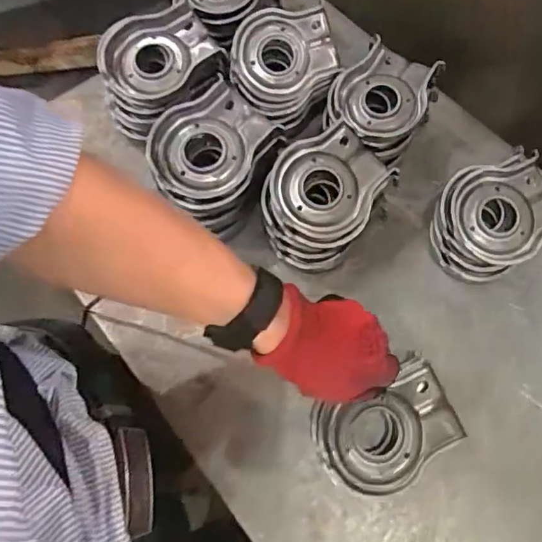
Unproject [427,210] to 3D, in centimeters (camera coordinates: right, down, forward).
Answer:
(18.3, -7.0, 56.9)

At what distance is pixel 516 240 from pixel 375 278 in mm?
157

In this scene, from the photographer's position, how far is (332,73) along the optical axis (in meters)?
0.594

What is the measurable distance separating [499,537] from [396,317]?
0.712ft

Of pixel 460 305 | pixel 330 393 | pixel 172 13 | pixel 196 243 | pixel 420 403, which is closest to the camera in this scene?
pixel 196 243

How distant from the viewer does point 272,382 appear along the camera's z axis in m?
0.530

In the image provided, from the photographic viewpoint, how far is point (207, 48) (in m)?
0.595

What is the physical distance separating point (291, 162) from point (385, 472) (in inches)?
12.01

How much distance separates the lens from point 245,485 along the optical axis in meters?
0.509

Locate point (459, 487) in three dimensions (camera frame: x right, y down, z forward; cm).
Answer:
(18.0, 20.3, 49.4)

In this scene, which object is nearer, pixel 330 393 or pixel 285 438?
pixel 330 393

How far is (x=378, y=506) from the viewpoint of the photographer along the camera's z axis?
49.0 cm

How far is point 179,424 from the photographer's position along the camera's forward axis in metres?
0.540

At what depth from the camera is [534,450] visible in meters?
0.495

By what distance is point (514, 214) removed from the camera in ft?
1.656

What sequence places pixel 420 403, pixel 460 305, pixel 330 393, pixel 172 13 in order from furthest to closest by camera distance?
pixel 172 13 > pixel 460 305 > pixel 420 403 > pixel 330 393

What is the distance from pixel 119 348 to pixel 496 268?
0.398 metres

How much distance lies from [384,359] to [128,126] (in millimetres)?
411

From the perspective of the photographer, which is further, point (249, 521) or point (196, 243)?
point (249, 521)

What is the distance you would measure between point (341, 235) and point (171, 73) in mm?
283

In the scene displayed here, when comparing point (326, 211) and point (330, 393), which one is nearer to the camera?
point (330, 393)

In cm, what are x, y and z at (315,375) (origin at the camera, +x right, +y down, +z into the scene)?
(3.7, 7.9, 41.7)

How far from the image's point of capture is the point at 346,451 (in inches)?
18.81
